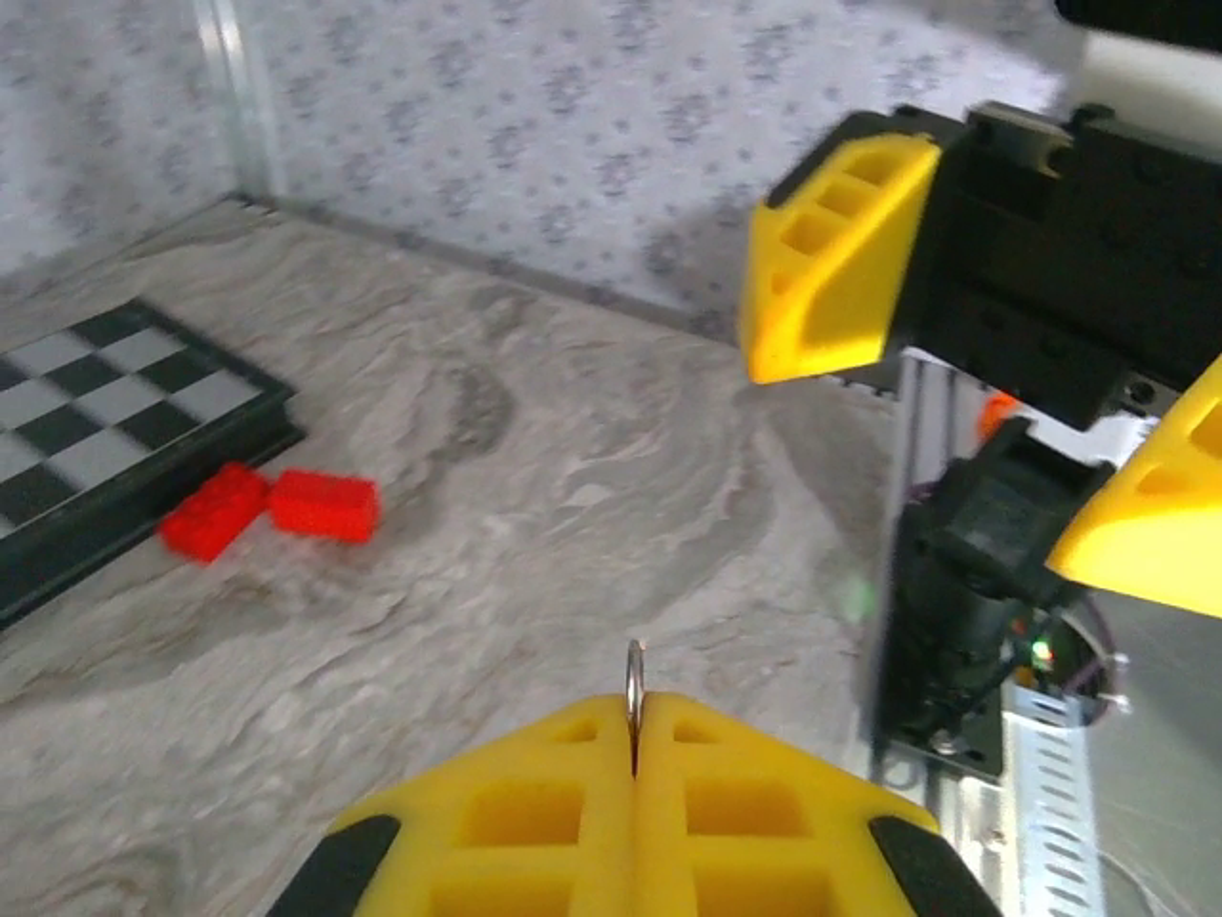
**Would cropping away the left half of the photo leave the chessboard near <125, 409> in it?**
no

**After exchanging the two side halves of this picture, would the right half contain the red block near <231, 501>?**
yes

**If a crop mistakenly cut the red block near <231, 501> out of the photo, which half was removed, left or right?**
left

